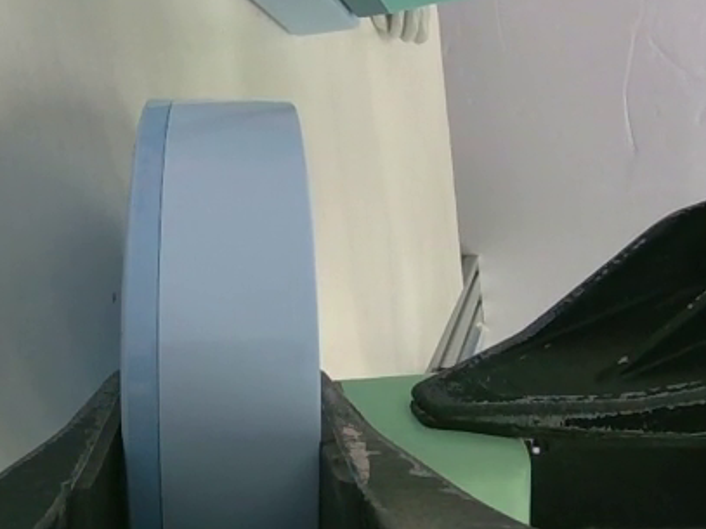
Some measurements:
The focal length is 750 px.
Which is nearer to the camera, would you say: pixel (x=606, y=228) or pixel (x=519, y=514)? Answer: pixel (x=519, y=514)
Is pixel (x=639, y=458) at less than 80 millimetres from the camera? (Y/N) Answer: N
Roughly how much farther back than pixel (x=406, y=470) is pixel (x=599, y=521) (millimetres)? Answer: 65
What's the distance to pixel (x=692, y=335) from the camera position (millimetres)? Answer: 160
How far does the camera sit from pixel (x=366, y=136) (millimetres)? Answer: 402
